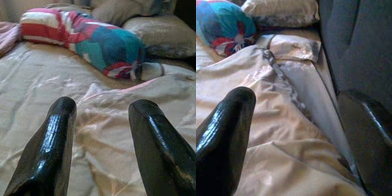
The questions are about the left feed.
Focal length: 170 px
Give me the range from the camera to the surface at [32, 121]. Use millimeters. Approximately 529 mm.
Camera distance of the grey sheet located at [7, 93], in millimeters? Close to 621 mm.
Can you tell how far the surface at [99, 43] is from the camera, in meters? It's 0.679 m away.
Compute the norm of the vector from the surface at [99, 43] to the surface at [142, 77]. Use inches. Roughly 9.0 in in a straight line.
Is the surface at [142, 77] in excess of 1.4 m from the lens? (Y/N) N
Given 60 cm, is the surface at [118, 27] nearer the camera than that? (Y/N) N
